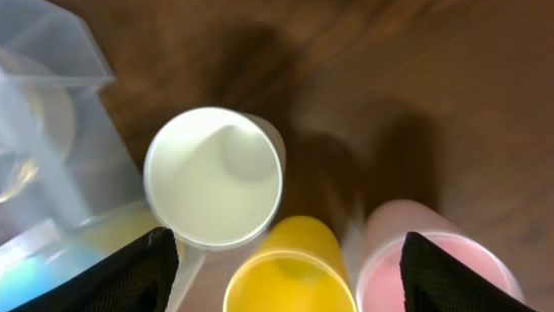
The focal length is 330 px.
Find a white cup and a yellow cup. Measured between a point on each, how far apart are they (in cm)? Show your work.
White cup: pixel (213, 168), depth ≈ 24.3 cm
Yellow cup: pixel (288, 286), depth ≈ 25.4 cm
Gap across the image ≈ 10.8 cm
Depth gap = 25.4 − 24.3 = 1.1 cm
Straight-line distance = √(gap across the image² + depth gap²) = √(10.8² + 1.1²) = 10.9 cm
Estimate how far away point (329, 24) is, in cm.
23.6
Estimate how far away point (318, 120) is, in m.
0.246
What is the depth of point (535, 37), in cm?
21.6
